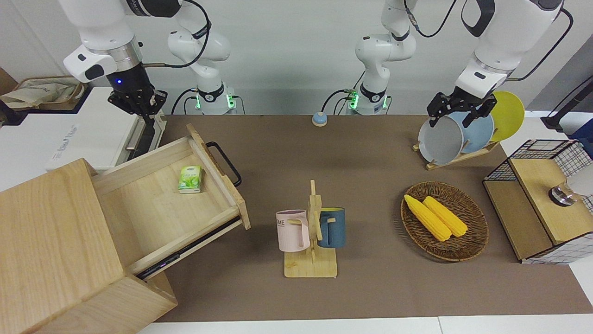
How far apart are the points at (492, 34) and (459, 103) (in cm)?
17.9
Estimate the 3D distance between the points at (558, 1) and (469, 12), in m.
0.149
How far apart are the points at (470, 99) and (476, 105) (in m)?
0.063
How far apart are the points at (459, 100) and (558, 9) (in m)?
0.234
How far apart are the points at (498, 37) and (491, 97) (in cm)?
19.6
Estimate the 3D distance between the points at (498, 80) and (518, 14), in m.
0.124
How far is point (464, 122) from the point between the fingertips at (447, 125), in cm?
4.4
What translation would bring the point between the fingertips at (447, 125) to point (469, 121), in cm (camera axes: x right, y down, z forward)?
4.5, -0.5, -2.4
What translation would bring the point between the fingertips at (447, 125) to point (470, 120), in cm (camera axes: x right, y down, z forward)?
4.6, -0.8, -2.9
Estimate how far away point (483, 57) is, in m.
0.577
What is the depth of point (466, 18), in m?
0.604
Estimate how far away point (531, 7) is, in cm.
48.2
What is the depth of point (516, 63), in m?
0.563
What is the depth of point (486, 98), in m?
0.648
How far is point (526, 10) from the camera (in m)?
0.487
